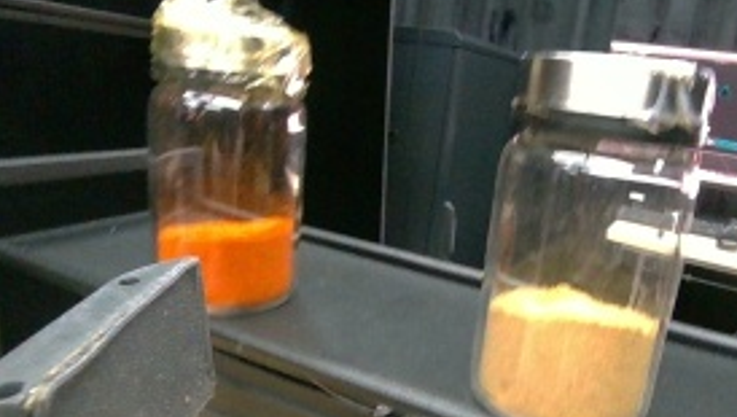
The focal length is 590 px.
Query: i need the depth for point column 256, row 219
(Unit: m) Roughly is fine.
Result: 0.21 m
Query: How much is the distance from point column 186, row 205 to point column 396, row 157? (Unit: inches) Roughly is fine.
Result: 57 in
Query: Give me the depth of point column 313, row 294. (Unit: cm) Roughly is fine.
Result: 24 cm
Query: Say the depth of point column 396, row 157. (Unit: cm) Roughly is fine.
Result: 165 cm
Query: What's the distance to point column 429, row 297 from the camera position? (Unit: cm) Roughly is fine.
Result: 25 cm
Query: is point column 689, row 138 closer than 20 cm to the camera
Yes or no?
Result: yes
